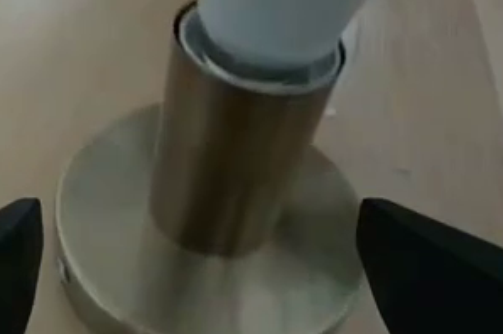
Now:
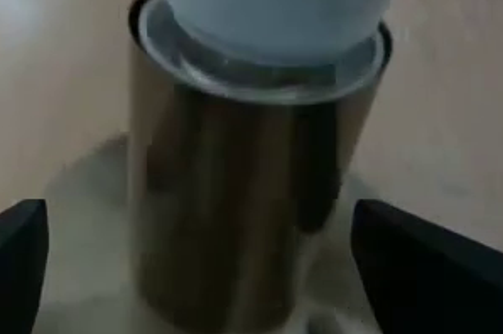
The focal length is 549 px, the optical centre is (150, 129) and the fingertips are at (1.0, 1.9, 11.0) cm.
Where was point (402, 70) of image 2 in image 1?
[372, 74]
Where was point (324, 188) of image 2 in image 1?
[292, 155]
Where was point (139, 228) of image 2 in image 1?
[159, 176]
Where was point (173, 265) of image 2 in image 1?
[181, 201]
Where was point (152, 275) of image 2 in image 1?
[163, 208]
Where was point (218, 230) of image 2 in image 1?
[217, 179]
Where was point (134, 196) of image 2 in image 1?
[159, 152]
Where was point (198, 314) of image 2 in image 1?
[192, 241]
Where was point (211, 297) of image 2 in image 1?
[203, 228]
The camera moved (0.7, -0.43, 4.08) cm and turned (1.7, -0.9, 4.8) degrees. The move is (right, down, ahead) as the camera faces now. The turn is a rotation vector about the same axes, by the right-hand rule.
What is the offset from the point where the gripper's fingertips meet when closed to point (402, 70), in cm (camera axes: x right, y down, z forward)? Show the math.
In image 1: (372, 74)
Lens distortion: small
With the camera's turn undone = (372, 74) rotated by (-1.7, 0.9, -4.8) degrees = (377, 71)
Disparity in x = 377 − 402 = -25 px
Pixels from centre = 377 − 150 = 227 px
Depth = (focal length × move right − pixels from centre × move ahead) / disparity = (549 × 0.7 − 227 × 4.08) / (-25) = (384.3 − 926.16) / (-25) = -541.86 / (-25) = 21.7 cm
Right of the camera = (x − centre x) × depth / focal length = (402 − 150) × 21.7 / 549 = 10.0 cm
Down from the camera = (y − centre y) × depth / focal length = (70 − 129) × 21.7 / 549 = -2.3 cm
From the fingertips = (right, down, depth) − fingertips = (10.0, -2.3, 21.7) − (1.0, 1.9, 11.0) = (9.0, -4.2, 10.7) cm
Between the fingers? no
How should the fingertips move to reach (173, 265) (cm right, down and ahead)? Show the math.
In image 1: (181, 201)
Lens distortion: small
With the camera's turn undone = (181, 201) rotated by (-1.7, 0.9, -4.8) degrees = (196, 214)
Disparity in y = 214 − 265 = -51 px
Pixels from centre = 214 − 129 = 85 px
Depth = (focal length × move down − pixels from centre × move ahead) / disparity = (549 × (-0.43) − 85 × 4.08) / (-51) = (-236.07 − 346.8) / (-51) = -582.87 / (-51) = 11.4 cm
Right of the camera = (x − centre x) × depth / focal length = (173 − 150) × 11.4 / 549 = 0.5 cm
Down from the camera = (y − centre y) × depth / focal length = (265 − 129) × 11.4 / 549 = 2.8 cm
From the fingertips = (right, down, depth) − fingertips = (0.5, 2.8, 11.4) − (1.0, 1.9, 11.0) = (-0.5, 0.9, 0.4) cm
Between the fingers? maybe
